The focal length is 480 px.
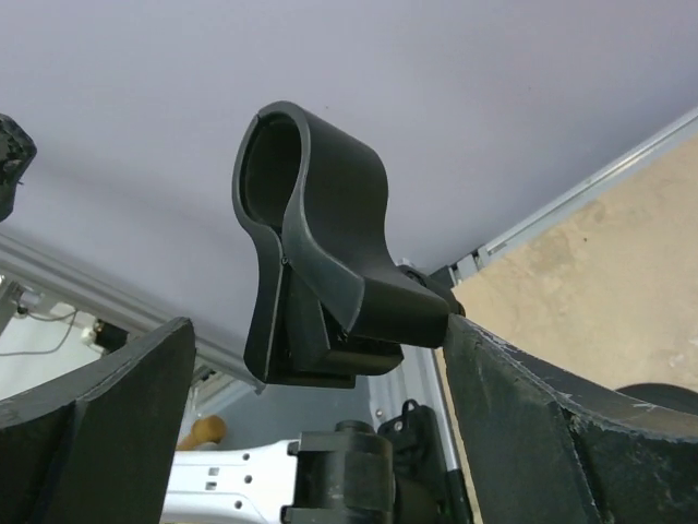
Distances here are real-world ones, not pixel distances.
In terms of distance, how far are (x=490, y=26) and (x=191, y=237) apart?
38.8 centimetres

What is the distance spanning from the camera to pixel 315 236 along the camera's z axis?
134mm

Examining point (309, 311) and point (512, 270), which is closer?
point (309, 311)

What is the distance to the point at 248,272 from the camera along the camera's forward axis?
0.61 metres

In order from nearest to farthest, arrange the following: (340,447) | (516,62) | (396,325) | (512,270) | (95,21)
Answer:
1. (396,325)
2. (340,447)
3. (95,21)
4. (516,62)
5. (512,270)

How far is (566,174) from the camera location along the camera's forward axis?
0.53 meters

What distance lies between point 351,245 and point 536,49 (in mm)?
388

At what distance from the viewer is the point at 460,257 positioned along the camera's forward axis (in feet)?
1.98

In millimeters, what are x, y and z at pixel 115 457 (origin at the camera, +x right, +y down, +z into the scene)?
(-44, 37, 86)

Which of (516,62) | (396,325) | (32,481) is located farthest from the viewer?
(516,62)

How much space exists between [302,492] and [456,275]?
0.33 metres

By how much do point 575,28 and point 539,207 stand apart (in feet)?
0.63

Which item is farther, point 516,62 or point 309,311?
point 516,62

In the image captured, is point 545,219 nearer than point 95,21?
No

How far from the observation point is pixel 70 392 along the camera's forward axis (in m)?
0.08

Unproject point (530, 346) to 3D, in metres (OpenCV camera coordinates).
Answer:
(0.164, 0.077, 0.437)

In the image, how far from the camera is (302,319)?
136mm

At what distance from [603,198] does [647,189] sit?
0.04 m

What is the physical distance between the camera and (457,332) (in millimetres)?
128

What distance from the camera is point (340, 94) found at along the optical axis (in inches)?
17.88

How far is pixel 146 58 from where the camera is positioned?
0.42 m

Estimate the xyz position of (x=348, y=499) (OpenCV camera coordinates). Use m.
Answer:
(-0.001, 0.162, 0.321)

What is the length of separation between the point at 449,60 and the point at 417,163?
109mm
